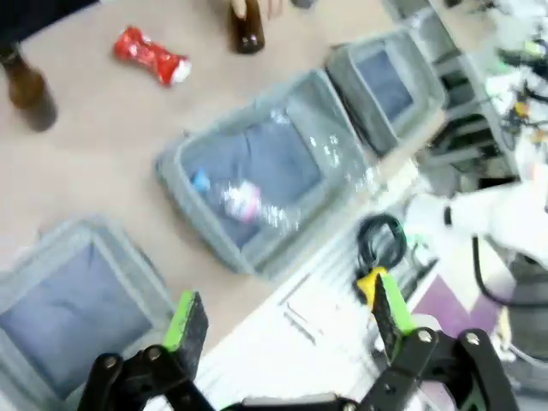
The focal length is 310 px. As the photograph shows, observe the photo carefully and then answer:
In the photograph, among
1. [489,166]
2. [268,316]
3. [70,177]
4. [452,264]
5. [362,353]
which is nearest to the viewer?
[70,177]

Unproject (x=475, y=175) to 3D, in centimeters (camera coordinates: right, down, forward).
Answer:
(189.2, -33.0, 249.4)

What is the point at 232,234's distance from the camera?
0.470 metres

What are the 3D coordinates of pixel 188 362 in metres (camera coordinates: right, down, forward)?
(-0.033, 0.059, 0.107)

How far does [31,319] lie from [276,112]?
50.4 centimetres

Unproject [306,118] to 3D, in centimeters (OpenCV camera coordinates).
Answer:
(5.4, -15.8, 51.9)

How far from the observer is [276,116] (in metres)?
0.514

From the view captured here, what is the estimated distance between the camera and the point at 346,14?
63.9 centimetres

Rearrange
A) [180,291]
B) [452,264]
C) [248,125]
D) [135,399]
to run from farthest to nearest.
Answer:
[452,264], [248,125], [180,291], [135,399]

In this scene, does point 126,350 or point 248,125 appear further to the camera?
point 248,125

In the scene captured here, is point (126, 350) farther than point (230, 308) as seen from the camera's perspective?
No

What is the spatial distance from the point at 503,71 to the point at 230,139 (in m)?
1.930

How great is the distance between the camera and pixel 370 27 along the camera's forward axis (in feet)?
2.215

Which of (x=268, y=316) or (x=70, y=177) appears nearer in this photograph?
(x=70, y=177)

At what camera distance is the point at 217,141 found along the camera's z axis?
0.451m

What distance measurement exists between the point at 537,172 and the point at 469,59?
2.960 ft

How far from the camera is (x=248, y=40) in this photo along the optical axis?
46.6cm

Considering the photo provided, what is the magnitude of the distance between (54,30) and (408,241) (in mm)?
953

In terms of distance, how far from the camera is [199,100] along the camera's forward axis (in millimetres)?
466

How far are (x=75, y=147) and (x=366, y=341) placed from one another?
2.619 feet

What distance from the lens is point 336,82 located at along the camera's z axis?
0.573m

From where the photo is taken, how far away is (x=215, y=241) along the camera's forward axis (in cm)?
38.8

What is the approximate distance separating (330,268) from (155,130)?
505mm
